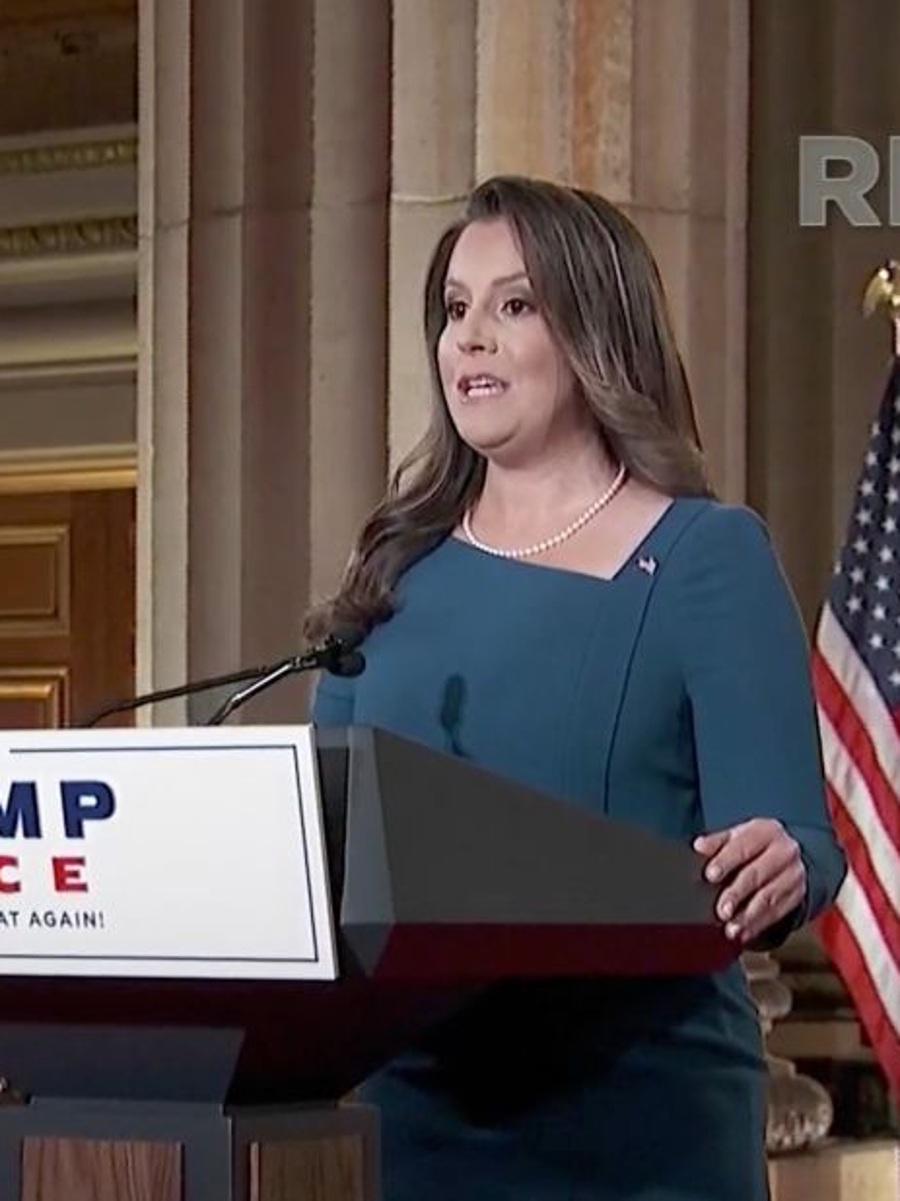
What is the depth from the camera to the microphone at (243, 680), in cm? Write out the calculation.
Opposite edges: (78, 726), (359, 642)
Actual size parallel to the image plane ≈ 22.4 cm
Size in pixels = sqrt((359 - 78)^2 + (726 - 642)^2) = 293 px
Focal length ≈ 3540 px
Depth = focal length * actual size / size in pixels = 3540 * 22.4 / 293 = 270.6 cm
